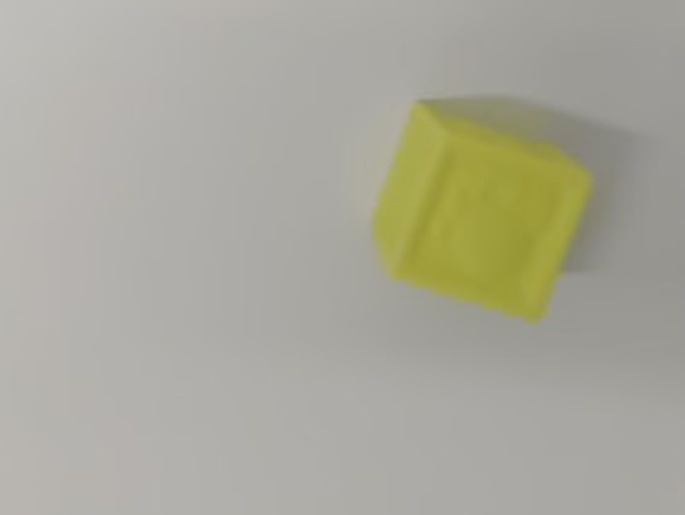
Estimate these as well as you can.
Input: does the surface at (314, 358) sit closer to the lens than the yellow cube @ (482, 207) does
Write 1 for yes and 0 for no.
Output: 0
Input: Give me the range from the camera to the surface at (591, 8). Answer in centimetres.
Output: 45.3cm
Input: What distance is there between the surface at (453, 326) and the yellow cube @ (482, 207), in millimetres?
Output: 82mm
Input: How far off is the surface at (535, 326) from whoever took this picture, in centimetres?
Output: 49.2cm
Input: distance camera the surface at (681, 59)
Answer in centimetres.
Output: 46.3cm
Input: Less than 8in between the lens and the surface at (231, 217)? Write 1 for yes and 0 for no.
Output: 0
